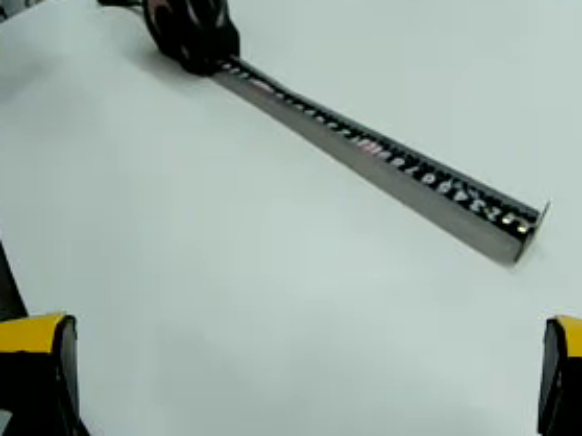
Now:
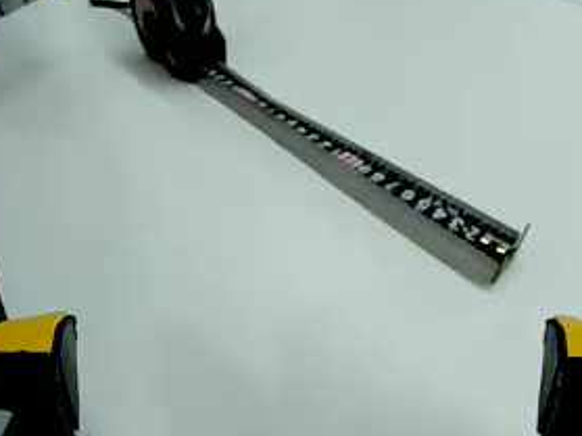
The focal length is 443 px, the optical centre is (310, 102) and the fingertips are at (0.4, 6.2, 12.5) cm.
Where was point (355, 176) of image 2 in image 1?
[375, 162]
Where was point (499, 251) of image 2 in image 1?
[521, 230]
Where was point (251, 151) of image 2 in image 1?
[267, 142]
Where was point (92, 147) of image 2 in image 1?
[107, 141]
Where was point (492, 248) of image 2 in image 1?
[513, 227]
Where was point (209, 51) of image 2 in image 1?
[223, 44]
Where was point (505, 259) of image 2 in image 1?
[527, 238]
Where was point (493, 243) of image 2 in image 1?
[514, 222]
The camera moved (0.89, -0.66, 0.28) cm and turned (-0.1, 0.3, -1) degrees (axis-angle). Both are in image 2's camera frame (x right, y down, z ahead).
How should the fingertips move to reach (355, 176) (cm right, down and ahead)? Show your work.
Same point in image 1: (375, 162)
Lens distortion: small
Corrected for the turn = (375, 162) rotated by (0.1, -0.3, 1) degrees = (372, 162)
Disparity in x = 372 - 355 = 17 px
Pixels from centre = 372 - 310 = 62 px
Depth = (focal length * move right - pixels from centre * move ahead) / disparity = (443 * 0.89 - 62 * 0.28) / 17 = (394.27 - 17.36) / 17 = 376.91 / 17 = 22.2 cm
Right of the camera = (x - centre x) * depth / focal length = (355 - 310) * 22.2 / 443 = 2.3 cm
Down from the camera = (y - centre y) * depth / focal length = (176 - 102) * 22.2 / 443 = 3.7 cm
From the fingertips = (right, down, depth) - fingertips = (2.3, 3.7, 22.2) - (0.4, 6.2, 12.5) = (1.9, -2.5, 9.7) cm
If I closed now, would that point be between the fingertips? no
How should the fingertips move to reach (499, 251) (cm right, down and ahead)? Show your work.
Same point in image 1: (521, 230)
Lens distortion: large, but it mostly cancels out here
Corrected for the turn = (521, 230) rotated by (0.1, -0.3, 1) degrees = (516, 232)
Disparity in y = 232 - 251 = -19 px
Pixels from centre = 232 - 102 = 130 px
Depth = (focal length * move down - pixels from centre * move ahead) / disparity = (443 * (-0.66) - 130 * 0.28) / (-19) = (-292.38 - 36.4) / (-19) = -328.78 / (-19) = 17.3 cm
Right of the camera ~ 8.2 cm
Down from the camera ~ 6.5 cm
From the fingertips = (right, down, depth) - fingertips = (8.2, 6.5, 17.3) - (0.4, 6.2, 12.5) = (7.8, 0.3, 4.8) cm
If I closed now, would that point be between the fingertips? no
